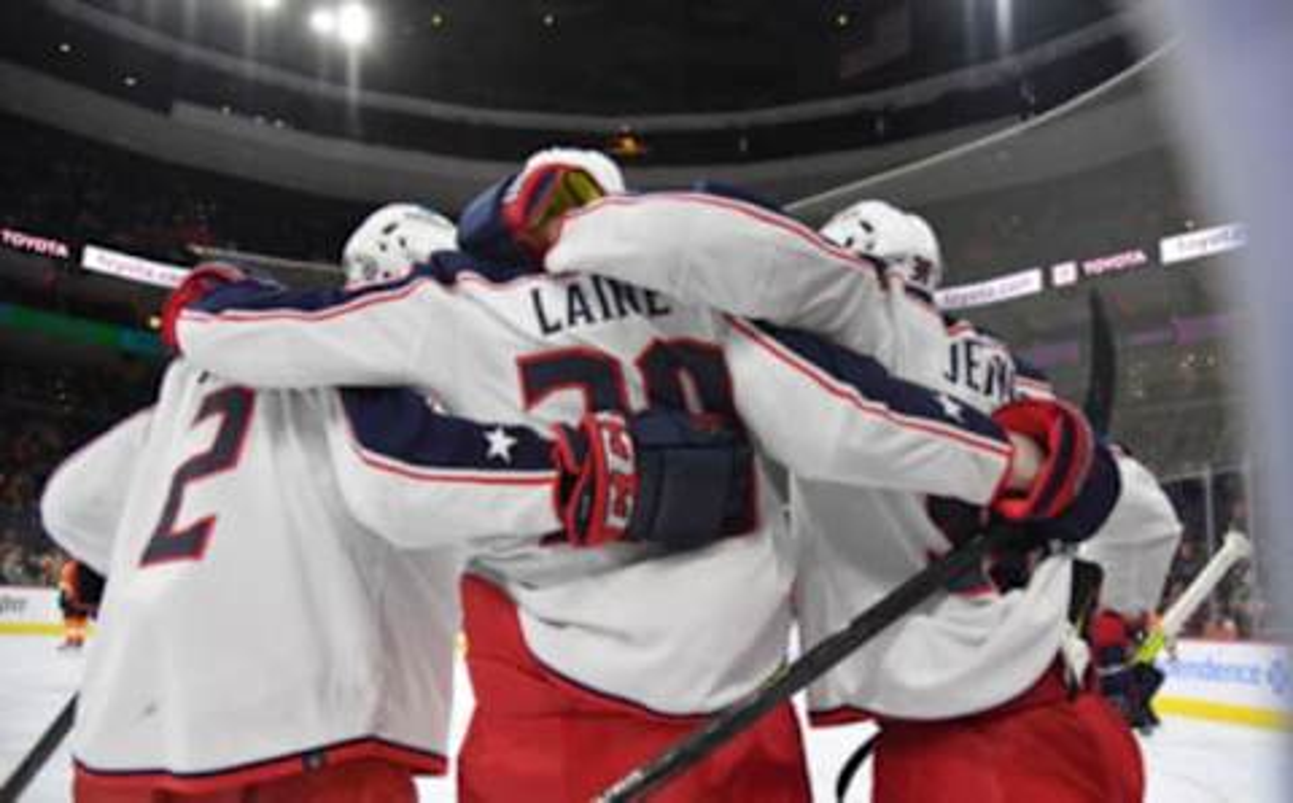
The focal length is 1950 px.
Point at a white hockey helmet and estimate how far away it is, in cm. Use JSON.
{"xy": [394, 243], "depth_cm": 387.1}
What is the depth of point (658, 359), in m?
3.216
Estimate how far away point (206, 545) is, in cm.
323.8
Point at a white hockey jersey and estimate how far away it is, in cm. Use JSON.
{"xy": [615, 367], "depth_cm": 318.8}
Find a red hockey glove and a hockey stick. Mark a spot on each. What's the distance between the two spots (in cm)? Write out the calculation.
Red hockey glove: at (653, 480), depth ≈ 300.7 cm
Hockey stick: at (1100, 367), depth ≈ 364.7 cm
Gap in the image plane ≈ 86.1 cm
Depth gap = 364.7 − 300.7 = 64.0 cm
Total distance = √(gap in the image plane² + depth gap²) = √(86.1² + 64.0²) = 107.3 cm
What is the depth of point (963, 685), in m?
3.171
